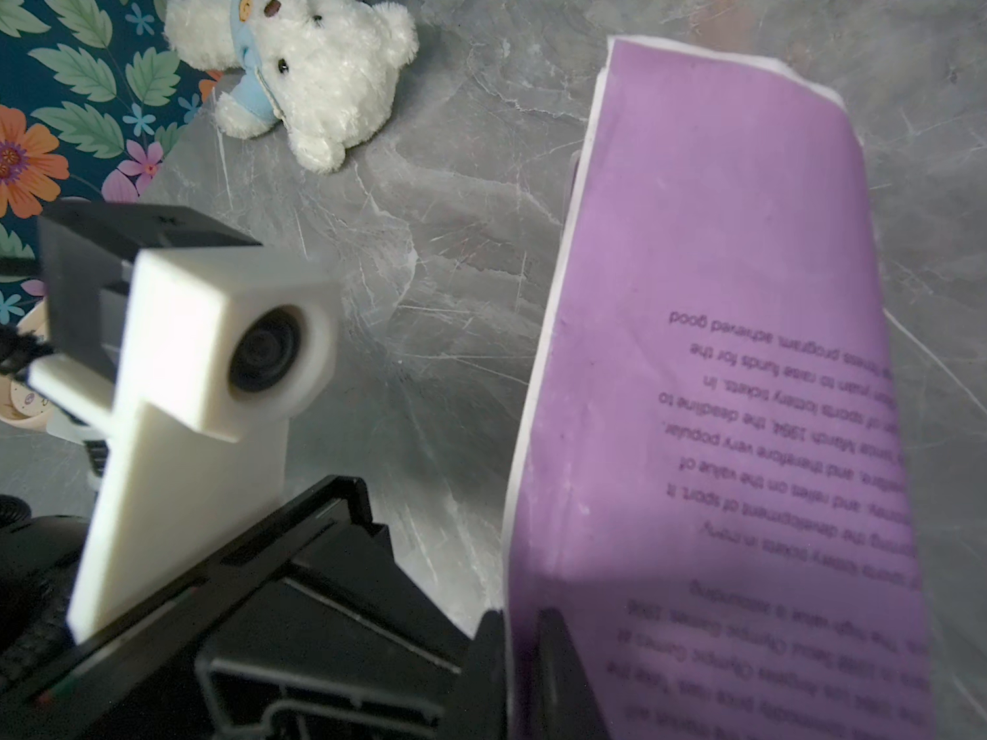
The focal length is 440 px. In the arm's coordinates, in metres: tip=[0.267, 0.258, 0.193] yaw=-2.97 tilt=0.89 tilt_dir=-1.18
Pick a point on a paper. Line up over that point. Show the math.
Paper: at (711, 531)
Going straight down, the gripper lands at: (511, 633)
Error right in the picture ≈ 0.043 m
Error up in the picture ≈ 0.019 m
Picture right, in the arm's axes = (cos(yaw), sin(yaw)) = (cos(-2.97), sin(-2.97)) = (-0.985, -0.171)
Picture up, in the arm's axes = (-sin(yaw), cos(yaw)) = (0.171, -0.985)
Move = error right × picture right + error up × picture up = 0.043 × (-0.985, -0.171) + 0.019 × (0.171, -0.985) = (-0.039, -0.026) m
Target = tip + move = (0.267, 0.258) + (-0.039, -0.026) = (0.228, 0.232) m
Length of the move = √((-0.039)² + (-0.026)²) = 0.047 m
Lined up before the move (within 0.02 m)? 0.047 ≥ 0.02, so no
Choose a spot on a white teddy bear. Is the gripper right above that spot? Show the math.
White teddy bear: at (321, 56)
Going straight down, the gripper lands at: (511, 633)
Error right in the picture ≈ -0.190 m
Error up in the picture ≈ 0.383 m
Picture right, in the arm's axes = (cos(yaw), sin(yaw)) = (cos(-2.97), sin(-2.97)) = (-0.985, -0.171)
Picture up, in the arm's axes = (-sin(yaw), cos(yaw)) = (0.171, -0.985)
Move = error right × picture right + error up × picture up = -0.190 × (-0.985, -0.171) + 0.383 × (0.171, -0.985) = (0.253, -0.345) m
Target = tip + move = (0.267, 0.258) + (0.253, -0.345) = (0.520, -0.087) m
Length of the move = √(0.253² + (-0.345)²) = 0.428 m
Lined up (within 0.02 m)? 0.428 ≥ 0.02, so no
